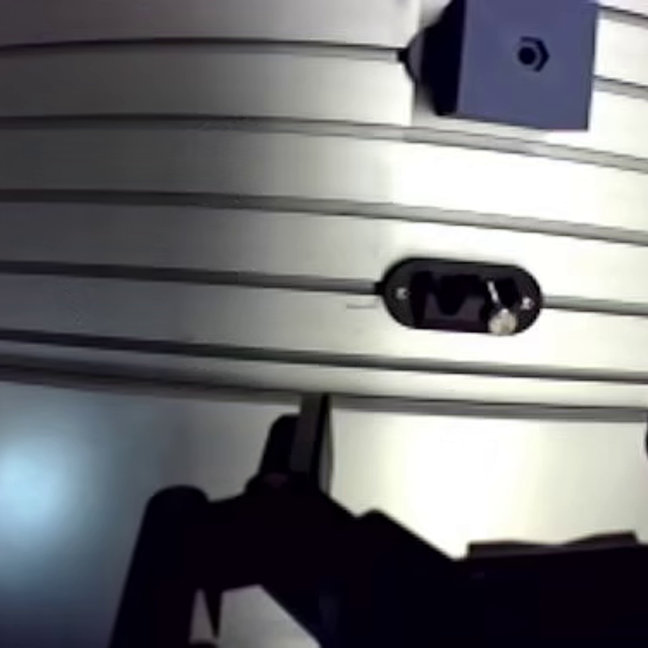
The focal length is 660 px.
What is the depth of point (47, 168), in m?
0.39
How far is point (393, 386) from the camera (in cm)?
44.6
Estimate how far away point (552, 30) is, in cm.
31.9
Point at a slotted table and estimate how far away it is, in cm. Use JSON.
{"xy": [133, 171], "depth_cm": 39.6}
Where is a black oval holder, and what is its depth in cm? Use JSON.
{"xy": [417, 293], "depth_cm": 41.4}
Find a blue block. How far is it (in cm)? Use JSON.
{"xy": [504, 88], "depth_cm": 32.7}
